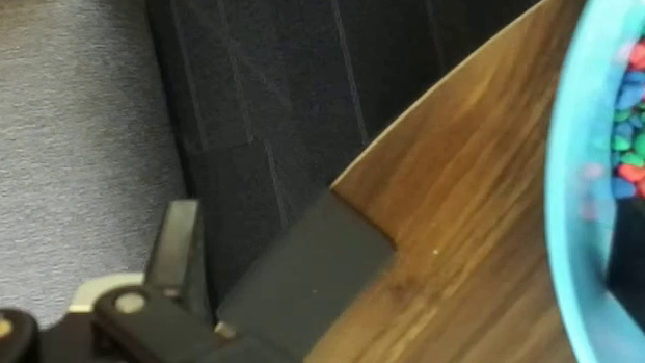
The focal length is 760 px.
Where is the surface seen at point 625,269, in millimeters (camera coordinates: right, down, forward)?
(61, 18, 160)

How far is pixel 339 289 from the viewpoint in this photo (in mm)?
214

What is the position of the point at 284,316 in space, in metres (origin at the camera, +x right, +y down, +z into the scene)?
(-0.011, 0.038, 0.216)

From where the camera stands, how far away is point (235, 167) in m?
1.27

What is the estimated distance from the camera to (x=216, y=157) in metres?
1.27

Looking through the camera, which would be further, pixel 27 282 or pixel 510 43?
pixel 27 282

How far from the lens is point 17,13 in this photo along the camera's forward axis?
867 millimetres

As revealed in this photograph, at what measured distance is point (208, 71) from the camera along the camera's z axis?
4.119ft

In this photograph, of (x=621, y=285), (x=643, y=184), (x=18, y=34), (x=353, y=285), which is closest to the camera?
(x=621, y=285)

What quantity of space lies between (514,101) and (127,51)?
878mm

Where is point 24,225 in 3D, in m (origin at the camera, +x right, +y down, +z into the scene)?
(-0.353, 0.052, 0.884)

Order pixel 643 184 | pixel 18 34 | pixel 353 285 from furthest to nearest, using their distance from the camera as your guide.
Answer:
1. pixel 18 34
2. pixel 353 285
3. pixel 643 184

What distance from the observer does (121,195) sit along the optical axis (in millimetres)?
924

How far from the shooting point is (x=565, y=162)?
173 mm

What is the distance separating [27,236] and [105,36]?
0.27 meters

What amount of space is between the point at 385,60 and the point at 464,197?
1.03m

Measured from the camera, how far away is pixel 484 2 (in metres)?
1.19

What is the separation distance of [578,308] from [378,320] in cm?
6.0

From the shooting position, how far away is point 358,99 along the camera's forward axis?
1.23 meters

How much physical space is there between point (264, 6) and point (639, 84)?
109.0 cm

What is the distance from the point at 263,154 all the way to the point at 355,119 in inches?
6.44
